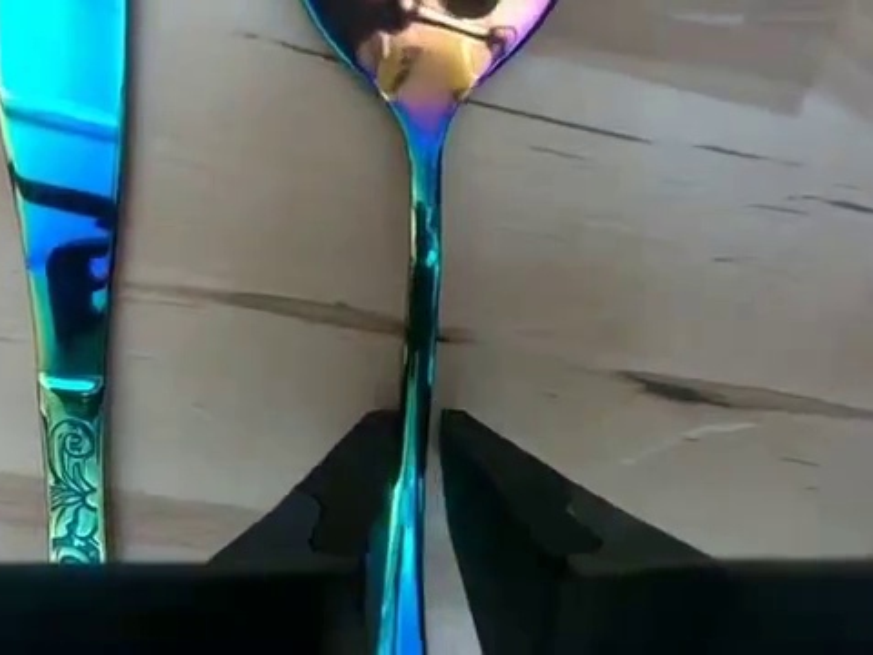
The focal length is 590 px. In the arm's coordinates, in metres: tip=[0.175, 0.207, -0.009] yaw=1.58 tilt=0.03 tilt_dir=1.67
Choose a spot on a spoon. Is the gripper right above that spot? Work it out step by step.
Spoon: pixel (426, 46)
Spot straight below the gripper: (411, 432)
Offset right in the picture ≈ 0.000 m
Offset up in the picture ≈ 0.065 m
Picture right, in the arm's axes = (cos(yaw), sin(yaw)) = (cos(1.58), sin(1.58)) = (-0.009, 1.000)
Picture up, in the arm's axes = (-sin(yaw), cos(yaw)) = (-1.000, -0.009)
Move = offset right × picture right + offset up × picture up = 0.000 × (-0.009, 1.000) + 0.065 × (-1.000, -0.009) = (-0.065, -0.001) m
New position = tip + move = (0.175, 0.207) + (-0.065, -0.001) = (0.110, 0.206) m
Distance to move = √((-0.065)² + (-0.001)²) = 0.065 m
Lined up (within 0.02 m)? 0.065 ≥ 0.02, so no
